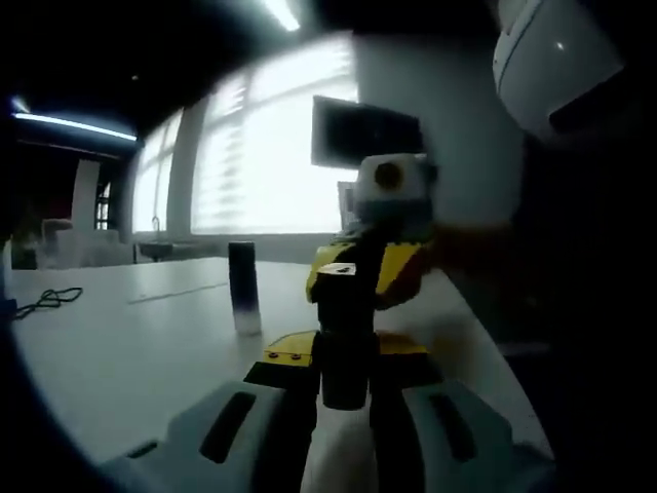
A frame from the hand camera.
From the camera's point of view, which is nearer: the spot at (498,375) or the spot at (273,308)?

the spot at (498,375)

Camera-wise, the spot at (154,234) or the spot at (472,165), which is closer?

the spot at (472,165)

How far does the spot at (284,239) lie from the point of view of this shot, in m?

1.51 m

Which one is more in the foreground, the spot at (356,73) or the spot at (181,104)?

the spot at (356,73)

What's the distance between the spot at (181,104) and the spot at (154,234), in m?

1.98 m

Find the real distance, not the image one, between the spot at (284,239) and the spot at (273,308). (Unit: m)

1.16 m

